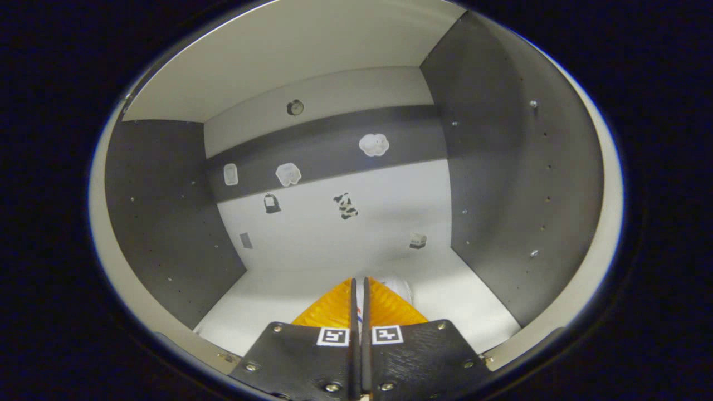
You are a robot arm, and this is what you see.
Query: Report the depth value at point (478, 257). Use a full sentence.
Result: Point (478, 257) appears at a camera distance of 229mm.
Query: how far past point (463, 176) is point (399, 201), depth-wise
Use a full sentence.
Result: The range offset of point (399, 201) beyond point (463, 176) is 67mm.
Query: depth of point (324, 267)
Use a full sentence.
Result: Point (324, 267) has a depth from the camera of 355mm.
